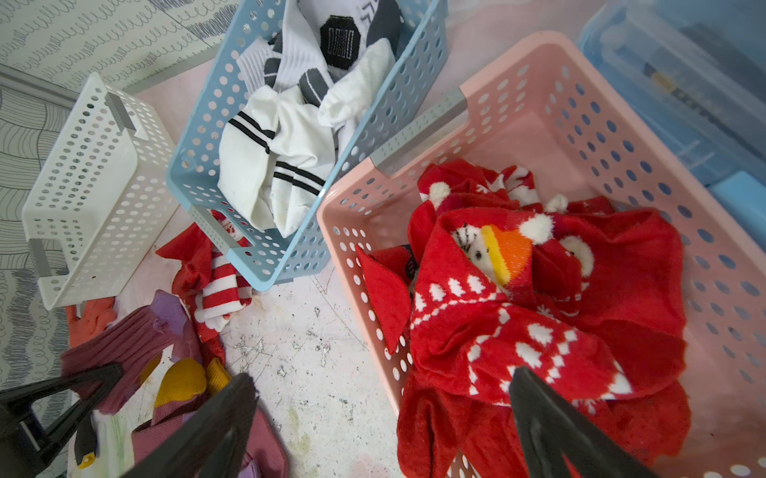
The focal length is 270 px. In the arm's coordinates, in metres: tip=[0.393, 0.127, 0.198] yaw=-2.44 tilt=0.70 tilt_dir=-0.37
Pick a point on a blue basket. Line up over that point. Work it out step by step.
Blue basket: pixel (216, 108)
Going straight down, the gripper lands at: (433, 332)
Error right in the image ≈ -0.252 m
Error up in the image ≈ 0.217 m
Image right, in the arm's axes = (cos(yaw), sin(yaw)) = (cos(-2.44), sin(-2.44)) = (-0.764, -0.645)
Image up, in the arm's axes = (-sin(yaw), cos(yaw)) = (0.645, -0.764)
Move = error right × image right + error up × image up = -0.252 × (-0.764, -0.645) + 0.217 × (0.645, -0.764) = (0.332, -0.003) m
New position = tip + move = (0.393, 0.127) + (0.332, -0.003) = (0.725, 0.124) m
Distance to move = √(0.332² + (-0.003)²) = 0.332 m
Lined up before the move (within 0.02 m)? 0.332 ≥ 0.02, so no
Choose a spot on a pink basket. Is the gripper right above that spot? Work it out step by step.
Pink basket: pixel (551, 122)
Going straight down, the gripper lands at: (433, 332)
Error right in the image ≈ 0.092 m
Error up in the image ≈ 0.155 m
Image right, in the arm's axes = (cos(yaw), sin(yaw)) = (cos(-2.44), sin(-2.44)) = (-0.764, -0.645)
Image up, in the arm's axes = (-sin(yaw), cos(yaw)) = (0.645, -0.764)
Move = error right × image right + error up × image up = 0.092 × (-0.764, -0.645) + 0.155 × (0.645, -0.764) = (0.030, -0.178) m
New position = tip + move = (0.393, 0.127) + (0.030, -0.178) = (0.423, -0.051) m
Distance to move = √(0.030² + (-0.178)²) = 0.181 m
Lined up (within 0.02 m)? 0.181 ≥ 0.02, so no
